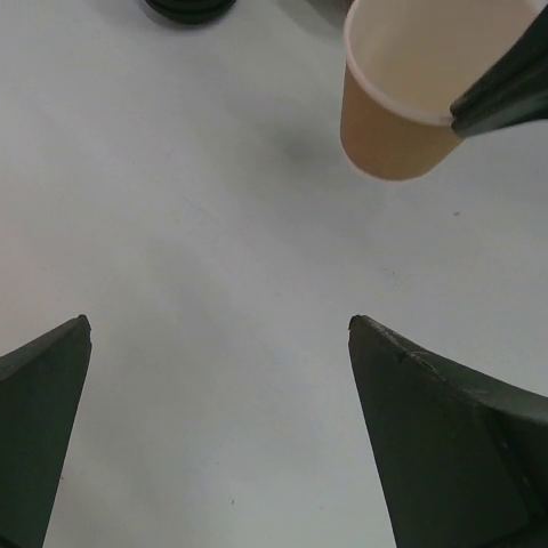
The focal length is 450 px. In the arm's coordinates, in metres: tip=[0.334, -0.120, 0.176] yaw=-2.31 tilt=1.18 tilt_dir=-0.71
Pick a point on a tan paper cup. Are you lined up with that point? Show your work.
Tan paper cup: pixel (416, 51)
Going straight down, the gripper lands at: (238, 372)
Gap right in the picture ≈ 0.108 m
Gap up in the picture ≈ 0.169 m
Picture right, in the arm's axes = (cos(yaw), sin(yaw)) = (cos(-2.31), sin(-2.31)) = (-0.674, -0.739)
Picture up, in the arm's axes = (-sin(yaw), cos(yaw)) = (0.739, -0.674)
Move = gap right × picture right + gap up × picture up = 0.108 × (-0.674, -0.739) + 0.169 × (0.739, -0.674) = (0.052, -0.194) m
New position = tip + move = (0.334, -0.120) + (0.052, -0.194) = (0.386, -0.314) m
Length of the move = √(0.052² + (-0.194)²) = 0.201 m
Lined up (within 0.02 m)? 0.201 ≥ 0.02, so no
